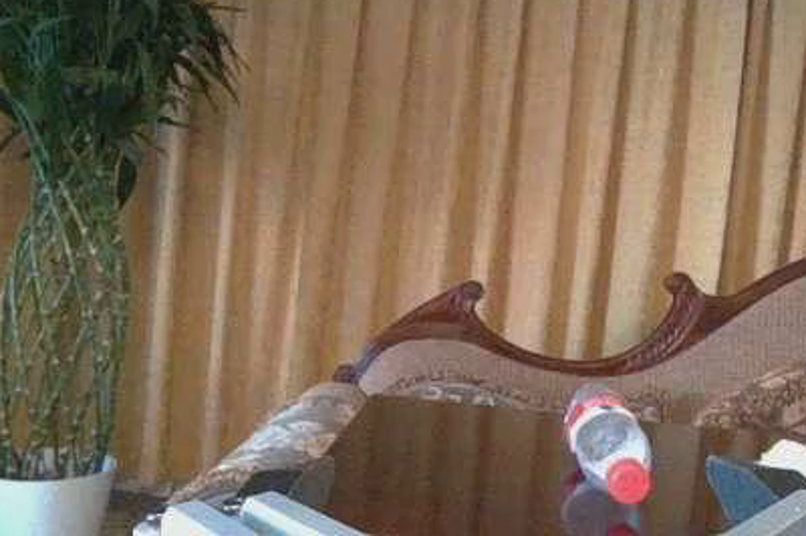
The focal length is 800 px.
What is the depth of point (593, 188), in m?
2.661
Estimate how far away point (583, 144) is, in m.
2.653
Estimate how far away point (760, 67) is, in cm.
267.1
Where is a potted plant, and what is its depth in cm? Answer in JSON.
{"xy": [87, 35], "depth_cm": 187.8}
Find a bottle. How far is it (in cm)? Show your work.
Location: (607, 440)
Endpoints: (576, 461), (639, 429)
Apparent size = sqrt((639 - 576)^2 + (461 - 429)^2) = 71 px
True size: about 6.1 cm
Distance from the camera = focal length * true size / apparent size = 800 * 6.1 / 71 = 68.7 cm
